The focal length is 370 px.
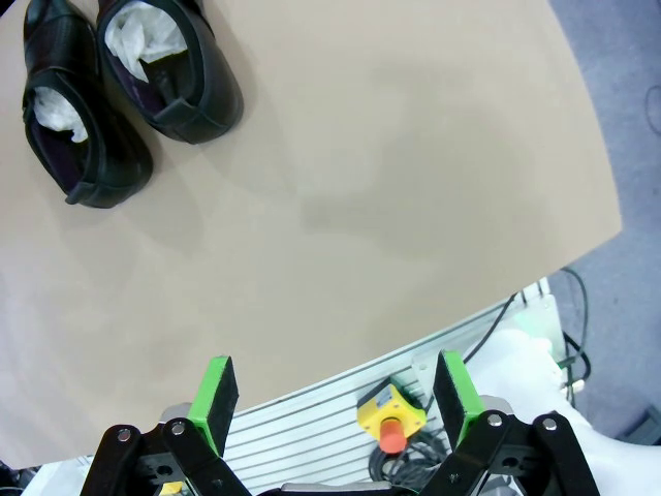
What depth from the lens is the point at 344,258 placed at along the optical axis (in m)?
0.352

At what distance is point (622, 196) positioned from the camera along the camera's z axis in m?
1.168

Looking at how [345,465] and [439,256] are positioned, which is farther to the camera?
[345,465]

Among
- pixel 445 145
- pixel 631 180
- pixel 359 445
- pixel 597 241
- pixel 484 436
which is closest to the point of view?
pixel 484 436

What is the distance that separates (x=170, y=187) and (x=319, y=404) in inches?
16.25

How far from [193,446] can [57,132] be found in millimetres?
330

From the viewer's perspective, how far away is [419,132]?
0.315 metres

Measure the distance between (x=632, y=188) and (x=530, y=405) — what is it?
52.91 inches

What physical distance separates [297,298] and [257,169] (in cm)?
12.9

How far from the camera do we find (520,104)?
0.302m

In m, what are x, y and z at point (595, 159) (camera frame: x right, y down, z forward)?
(0.278, -0.100, 0.314)

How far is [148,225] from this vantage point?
1.129ft

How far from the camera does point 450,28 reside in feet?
0.930

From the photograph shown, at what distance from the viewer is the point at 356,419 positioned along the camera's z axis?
1.746ft

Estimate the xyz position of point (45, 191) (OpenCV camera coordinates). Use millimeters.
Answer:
(-320, -72, 332)

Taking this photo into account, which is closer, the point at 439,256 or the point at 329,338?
the point at 439,256

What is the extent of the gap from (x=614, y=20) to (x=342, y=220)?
1581 millimetres

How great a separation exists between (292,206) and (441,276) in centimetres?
15.8

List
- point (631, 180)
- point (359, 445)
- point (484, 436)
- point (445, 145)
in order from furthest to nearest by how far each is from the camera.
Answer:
point (631, 180), point (359, 445), point (445, 145), point (484, 436)

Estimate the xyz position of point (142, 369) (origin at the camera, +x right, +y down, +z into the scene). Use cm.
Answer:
(-22.6, 13.7, 39.8)

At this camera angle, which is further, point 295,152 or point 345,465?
point 345,465

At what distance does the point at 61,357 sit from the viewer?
39.9 centimetres

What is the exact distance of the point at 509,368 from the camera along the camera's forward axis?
45.3 cm
